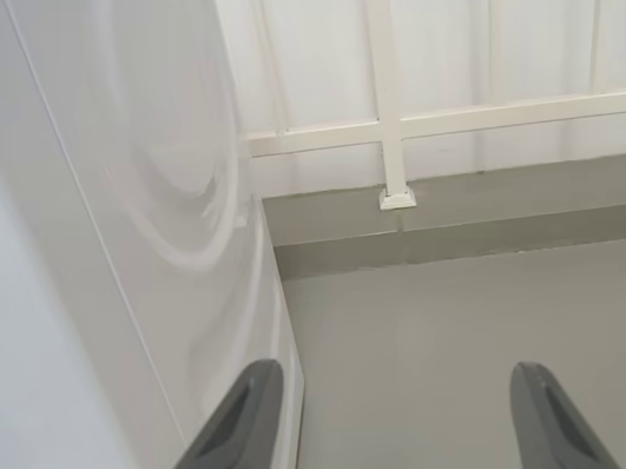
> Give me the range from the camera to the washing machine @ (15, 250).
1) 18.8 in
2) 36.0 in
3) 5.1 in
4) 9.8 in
4
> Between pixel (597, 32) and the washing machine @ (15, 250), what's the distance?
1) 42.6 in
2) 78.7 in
1
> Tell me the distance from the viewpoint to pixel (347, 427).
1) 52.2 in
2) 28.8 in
2
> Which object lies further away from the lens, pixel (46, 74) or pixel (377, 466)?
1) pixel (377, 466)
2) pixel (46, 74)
1
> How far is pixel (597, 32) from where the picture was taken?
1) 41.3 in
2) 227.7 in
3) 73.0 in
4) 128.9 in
1
